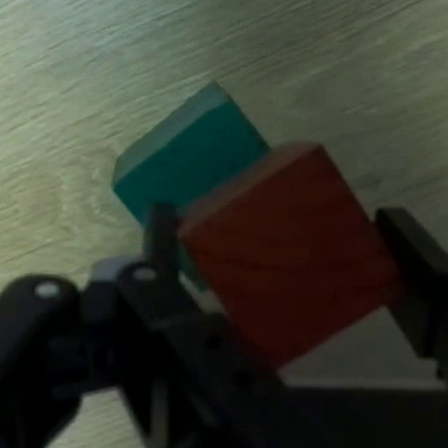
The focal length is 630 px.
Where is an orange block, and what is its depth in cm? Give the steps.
Pixel: (294, 265)
Endpoints: (218, 297), (361, 206)
Size in pixels = √((361 − 218)² + (297 − 206)²) = 169 px
Real size ≈ 4.1 cm
Depth = focal length × real size ÷ size in pixels = 630 × 4.1 ÷ 169 = 15.3 cm
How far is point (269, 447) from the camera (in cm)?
7.5
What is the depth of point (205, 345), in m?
0.099
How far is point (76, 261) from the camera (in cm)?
27.1
